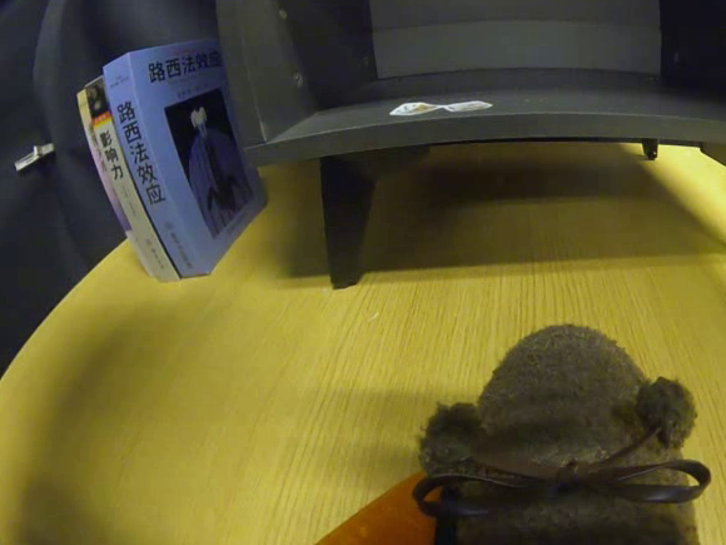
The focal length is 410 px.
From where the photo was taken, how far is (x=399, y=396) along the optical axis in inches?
7.46

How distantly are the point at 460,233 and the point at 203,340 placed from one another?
8.15 inches

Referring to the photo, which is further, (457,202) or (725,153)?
(457,202)

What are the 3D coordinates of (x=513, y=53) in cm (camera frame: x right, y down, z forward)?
(14.9, -29.3, 38.6)

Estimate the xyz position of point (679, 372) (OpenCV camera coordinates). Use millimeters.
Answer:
(146, 55, 146)

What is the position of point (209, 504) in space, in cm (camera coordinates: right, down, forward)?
(-8.5, 12.2, 15.9)

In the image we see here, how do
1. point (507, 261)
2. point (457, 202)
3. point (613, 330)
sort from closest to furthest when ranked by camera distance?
point (613, 330) < point (507, 261) < point (457, 202)

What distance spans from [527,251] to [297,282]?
16.6 cm

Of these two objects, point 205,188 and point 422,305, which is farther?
point 205,188

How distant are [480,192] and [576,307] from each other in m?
0.19

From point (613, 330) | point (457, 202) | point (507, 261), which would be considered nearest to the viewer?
point (613, 330)

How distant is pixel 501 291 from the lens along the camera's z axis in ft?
0.76

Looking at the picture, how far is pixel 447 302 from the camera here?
238 millimetres

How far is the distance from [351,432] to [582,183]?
315mm

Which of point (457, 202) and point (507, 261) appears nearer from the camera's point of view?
point (507, 261)

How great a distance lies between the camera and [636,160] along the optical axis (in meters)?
0.36

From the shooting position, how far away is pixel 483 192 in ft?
1.16

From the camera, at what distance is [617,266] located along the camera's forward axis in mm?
224

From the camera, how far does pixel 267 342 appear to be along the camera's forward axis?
25.0cm

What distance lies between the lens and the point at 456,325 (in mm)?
220

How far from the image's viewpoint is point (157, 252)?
14.28 inches

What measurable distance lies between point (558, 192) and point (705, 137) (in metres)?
0.18

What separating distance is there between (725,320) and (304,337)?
0.25 m
